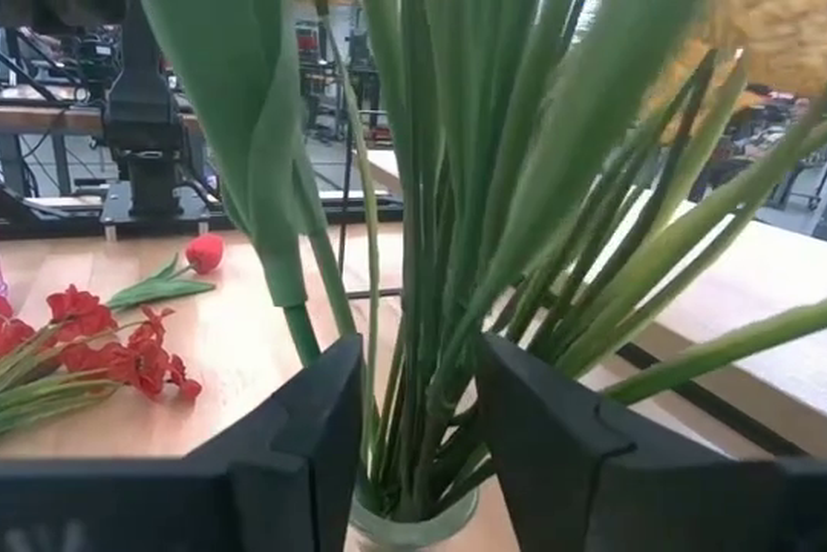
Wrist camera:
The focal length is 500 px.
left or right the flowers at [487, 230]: right
